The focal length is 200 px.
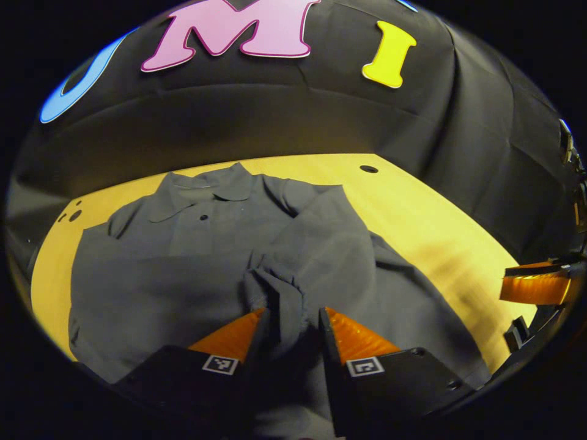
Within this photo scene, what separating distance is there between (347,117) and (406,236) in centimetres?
39.0

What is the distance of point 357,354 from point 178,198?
1.230 feet

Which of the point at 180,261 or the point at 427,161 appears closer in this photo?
the point at 180,261

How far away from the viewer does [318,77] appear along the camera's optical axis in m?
0.338

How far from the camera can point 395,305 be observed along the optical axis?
178 mm

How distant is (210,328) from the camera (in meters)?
0.136

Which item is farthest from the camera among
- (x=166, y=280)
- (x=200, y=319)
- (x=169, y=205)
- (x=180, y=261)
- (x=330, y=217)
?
(x=169, y=205)

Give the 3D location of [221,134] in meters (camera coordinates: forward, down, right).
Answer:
(0.397, -0.229, -0.170)

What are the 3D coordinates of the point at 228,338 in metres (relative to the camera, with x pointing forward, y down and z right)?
(0.088, 0.076, -0.038)

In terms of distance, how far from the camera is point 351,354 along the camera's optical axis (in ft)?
0.236

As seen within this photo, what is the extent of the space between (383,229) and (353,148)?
37.6 cm

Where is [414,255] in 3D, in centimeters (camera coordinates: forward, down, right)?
(26.4, 6.3, 19.3)

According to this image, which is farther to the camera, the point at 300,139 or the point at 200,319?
the point at 300,139

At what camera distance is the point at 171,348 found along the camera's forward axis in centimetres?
6.1

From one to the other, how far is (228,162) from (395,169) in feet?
1.598

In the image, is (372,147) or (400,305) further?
(372,147)

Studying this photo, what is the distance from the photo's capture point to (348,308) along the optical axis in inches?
6.43

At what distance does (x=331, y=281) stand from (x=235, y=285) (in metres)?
0.099

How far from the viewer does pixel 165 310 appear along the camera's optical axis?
0.470 ft

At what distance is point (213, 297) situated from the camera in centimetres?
16.9

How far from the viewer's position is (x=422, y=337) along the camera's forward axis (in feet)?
0.451

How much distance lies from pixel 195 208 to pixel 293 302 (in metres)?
0.251

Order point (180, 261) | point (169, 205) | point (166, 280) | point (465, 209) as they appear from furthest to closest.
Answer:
1. point (465, 209)
2. point (169, 205)
3. point (180, 261)
4. point (166, 280)
